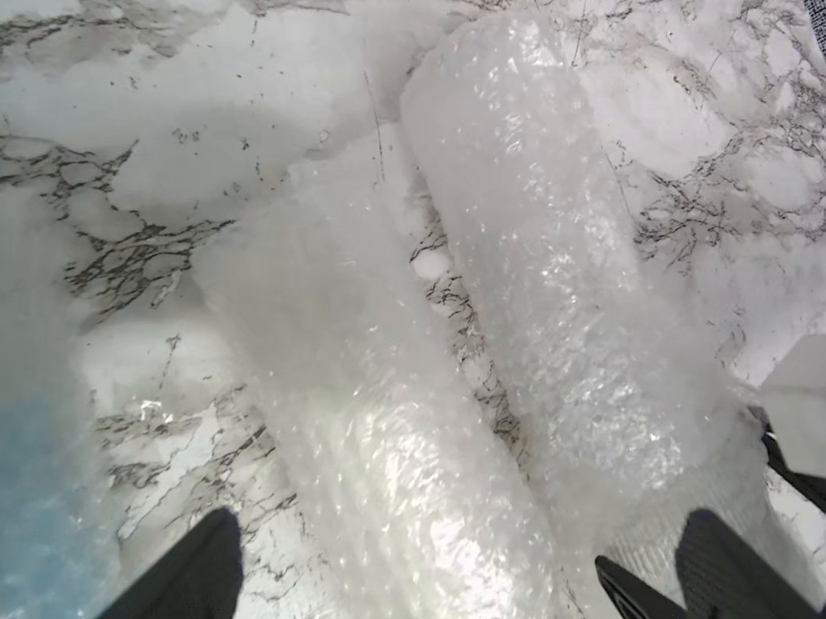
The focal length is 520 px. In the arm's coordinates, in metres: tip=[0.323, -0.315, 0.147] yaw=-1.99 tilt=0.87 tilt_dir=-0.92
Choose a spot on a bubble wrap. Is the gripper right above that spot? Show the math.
Bubble wrap: at (412, 491)
Where the gripper would land: (319, 473)
Offset right in the picture ≈ 0.025 m
Offset up in the picture ≈ -0.005 m
Picture right, in the arm's axes = (cos(yaw), sin(yaw)) = (cos(-1.99), sin(-1.99)) = (-0.407, -0.913)
Picture up, in the arm's axes = (-sin(yaw), cos(yaw)) = (0.913, -0.407)
Move = offset right × picture right + offset up × picture up = 0.025 × (-0.407, -0.913) + (-0.005) × (0.913, -0.407) = (-0.015, -0.021) m
New position = tip + move = (0.323, -0.315) + (-0.015, -0.021) = (0.308, -0.336) m
Length of the move = √((-0.015)² + (-0.021)²) = 0.026 m
Lined up (within 0.02 m)? 0.026 ≥ 0.02, so no
